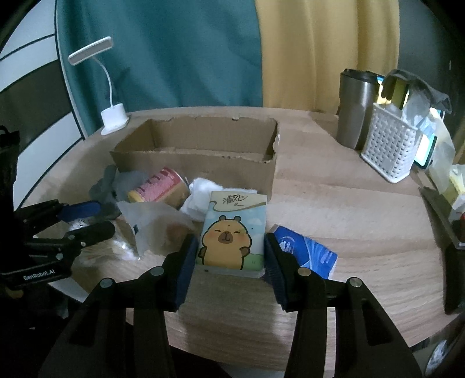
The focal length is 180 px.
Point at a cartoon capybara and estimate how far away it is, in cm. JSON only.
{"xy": [226, 242], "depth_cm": 11.4}
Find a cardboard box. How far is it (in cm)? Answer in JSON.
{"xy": [233, 147], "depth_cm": 31.4}
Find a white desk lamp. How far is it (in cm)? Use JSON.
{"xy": [115, 118], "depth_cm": 48.8}
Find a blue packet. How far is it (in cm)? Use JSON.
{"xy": [312, 255], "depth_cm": 15.3}
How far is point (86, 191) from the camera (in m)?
0.284
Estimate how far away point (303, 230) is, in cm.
19.5
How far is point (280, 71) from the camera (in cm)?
41.3
